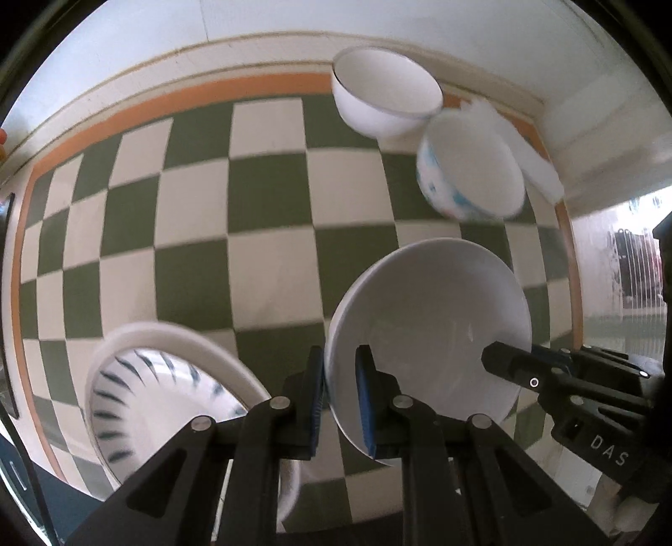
Locate a green-and-cream checked tablecloth and estimate the distance from the camera (cm).
(268,219), 21.0cm
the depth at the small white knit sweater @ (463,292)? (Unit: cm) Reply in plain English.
No small white knit sweater in view, so I can't say.
Tell me the distance between pixel (193,234) and pixel (326,119). (Unit: cm) Reply in plain English.
Pixel (193,234) and pixel (326,119) are 17.4cm apart.
What's the distance from my viewpoint to pixel (208,212)? (Unit: cm) Reply in plain English.
Measured from the camera, pixel (208,212) is 20.1cm away.
Where in the image can you see the flowered bowl?
(472,168)
